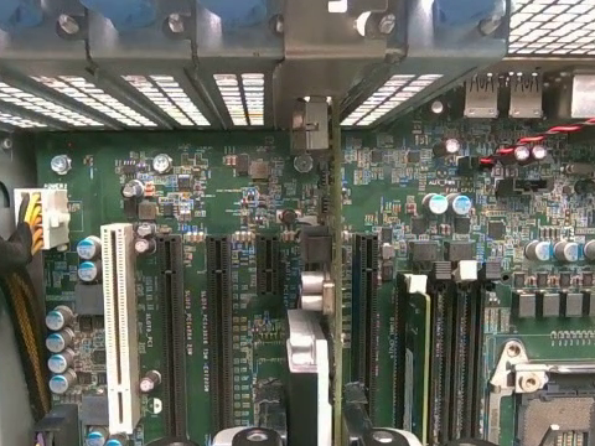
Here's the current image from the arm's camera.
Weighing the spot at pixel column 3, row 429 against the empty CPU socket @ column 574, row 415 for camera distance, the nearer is the spot at pixel column 3, row 429.
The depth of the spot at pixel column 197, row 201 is 0.204 meters.
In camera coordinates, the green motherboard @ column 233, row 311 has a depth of 0.207 meters.
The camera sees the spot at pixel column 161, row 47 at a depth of 0.095 meters.
